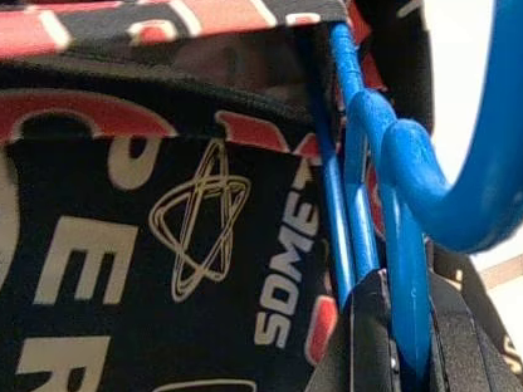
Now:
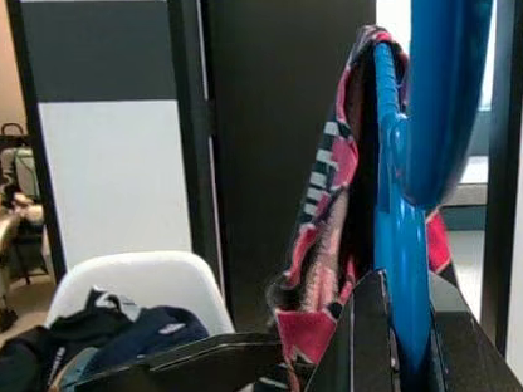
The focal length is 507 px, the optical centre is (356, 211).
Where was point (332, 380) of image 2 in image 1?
on the gripper
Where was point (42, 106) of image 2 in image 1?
out of view
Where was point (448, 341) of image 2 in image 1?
on the gripper
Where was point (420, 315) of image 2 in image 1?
on the gripper
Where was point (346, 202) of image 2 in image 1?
moved
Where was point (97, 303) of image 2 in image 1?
out of view
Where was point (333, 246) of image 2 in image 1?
moved
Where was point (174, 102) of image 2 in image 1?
out of view
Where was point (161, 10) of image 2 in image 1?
out of view
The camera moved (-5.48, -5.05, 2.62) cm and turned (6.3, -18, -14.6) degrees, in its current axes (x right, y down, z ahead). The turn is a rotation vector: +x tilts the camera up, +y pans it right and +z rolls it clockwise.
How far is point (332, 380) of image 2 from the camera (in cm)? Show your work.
Same point in image 1: it moves with the camera, so can't triangulate
Depth ≈ 7.0 cm
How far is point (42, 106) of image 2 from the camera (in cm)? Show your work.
Same point in image 1: out of view, so can't triangulate
Depth ≈ 110.9 cm
